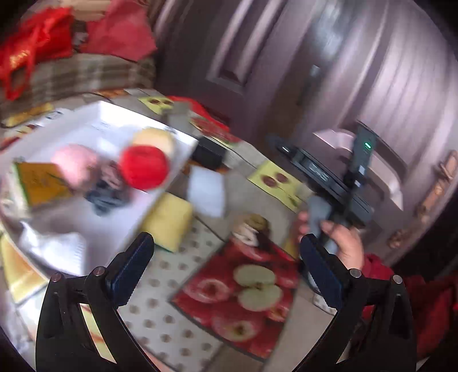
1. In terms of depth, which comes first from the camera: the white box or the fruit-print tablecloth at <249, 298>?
the fruit-print tablecloth
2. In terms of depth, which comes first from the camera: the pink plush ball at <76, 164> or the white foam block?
the pink plush ball
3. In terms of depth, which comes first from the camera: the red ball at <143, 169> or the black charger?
the red ball
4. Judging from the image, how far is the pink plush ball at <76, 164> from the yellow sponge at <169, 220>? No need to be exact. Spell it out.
one hundred thirty-six millimetres
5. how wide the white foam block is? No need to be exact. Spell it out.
fifty-four millimetres
